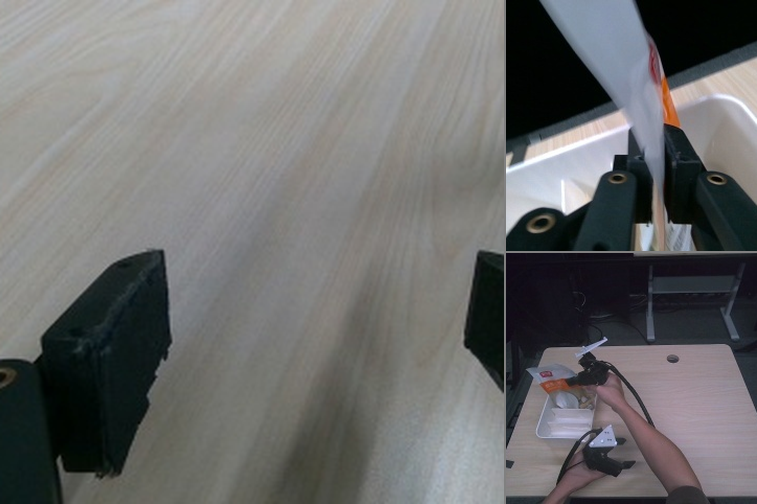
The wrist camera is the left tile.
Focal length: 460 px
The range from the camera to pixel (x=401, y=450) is 0.129 m.
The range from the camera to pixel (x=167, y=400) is 0.136 m.
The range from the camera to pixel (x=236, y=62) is 0.226 m.
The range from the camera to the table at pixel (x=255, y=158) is 0.191 m.
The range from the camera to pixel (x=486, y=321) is 0.092 m.
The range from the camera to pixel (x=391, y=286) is 0.158 m.
